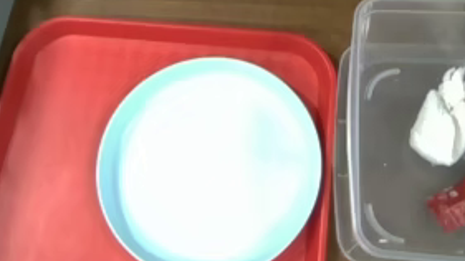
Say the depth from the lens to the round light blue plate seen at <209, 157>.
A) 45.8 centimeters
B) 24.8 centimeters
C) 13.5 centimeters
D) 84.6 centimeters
A) 45.8 centimeters
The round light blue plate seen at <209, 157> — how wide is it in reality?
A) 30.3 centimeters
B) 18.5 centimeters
B) 18.5 centimeters
